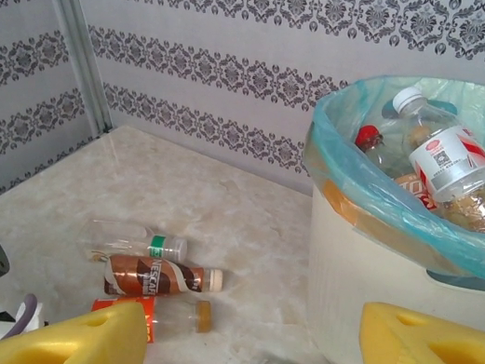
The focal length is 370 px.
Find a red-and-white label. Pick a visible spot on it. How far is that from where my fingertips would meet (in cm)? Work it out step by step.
Where the fingertips would meet: at (254, 320), depth ≈ 9.3 cm
Red-and-white label: at (451, 155), depth ≈ 33.7 cm
Ahead = object depth - fingertip depth = 33.7 - 9.3 = 24.4 cm
Right of the fingertips ≈ 18.4 cm
Down from the fingertips ≈ -6.0 cm
Straight-line distance = √(ahead² + right² + down²) = √(24.4² + 18.4² + (-6.0)²) = 31.1 cm
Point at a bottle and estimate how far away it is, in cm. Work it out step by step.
Location: (103, 238)
Edge pixels: (77, 239), (186, 241)
Size in pixels = √((186 - 77)² + (241 - 239)²) = 109 px
Actual size ≈ 17.1 cm
Distance from the camera = focal length · actual size / size in pixels = 370 · 17.1 / 109 = 58.0 cm
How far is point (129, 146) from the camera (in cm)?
84.8
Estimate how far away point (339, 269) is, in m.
0.344
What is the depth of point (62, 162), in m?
0.802
